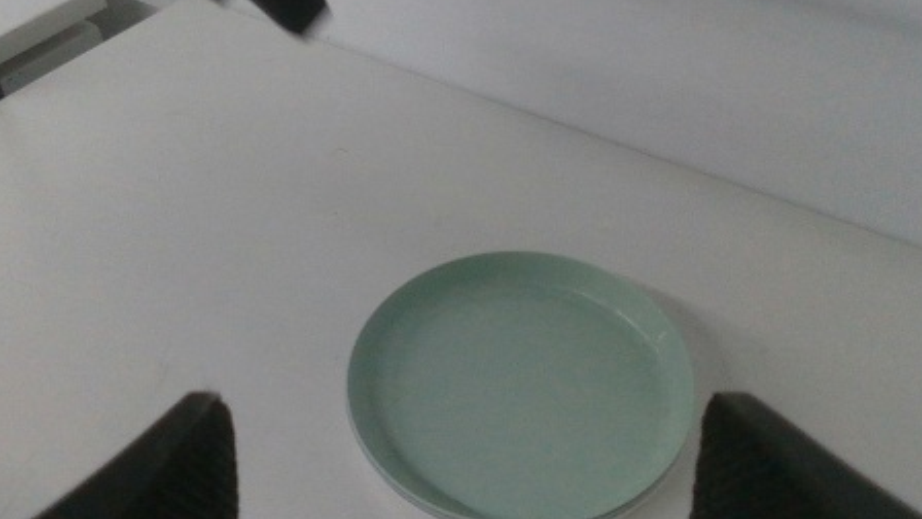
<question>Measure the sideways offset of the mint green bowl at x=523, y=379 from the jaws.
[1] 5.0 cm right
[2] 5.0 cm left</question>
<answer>1</answer>
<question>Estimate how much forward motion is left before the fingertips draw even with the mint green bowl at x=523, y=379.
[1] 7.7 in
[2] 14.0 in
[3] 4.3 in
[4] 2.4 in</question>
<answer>2</answer>
